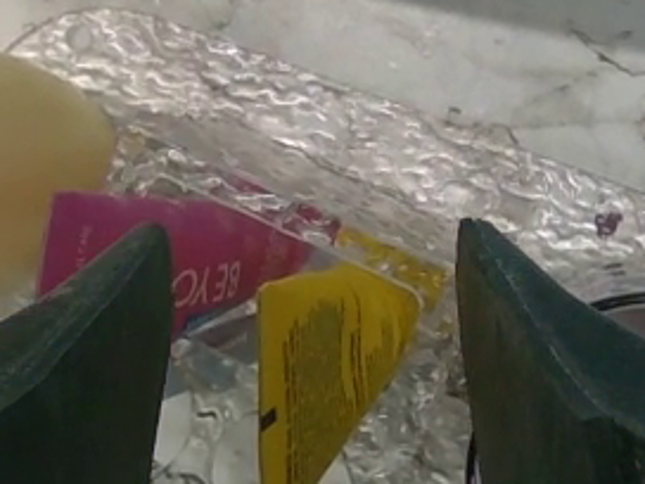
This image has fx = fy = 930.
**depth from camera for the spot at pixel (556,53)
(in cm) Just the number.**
29.3

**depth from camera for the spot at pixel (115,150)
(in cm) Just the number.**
31.4

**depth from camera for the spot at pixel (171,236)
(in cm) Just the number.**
21.0

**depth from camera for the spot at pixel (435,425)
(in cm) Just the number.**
31.4

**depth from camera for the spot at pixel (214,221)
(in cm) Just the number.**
23.0

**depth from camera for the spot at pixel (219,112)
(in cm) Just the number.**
32.1

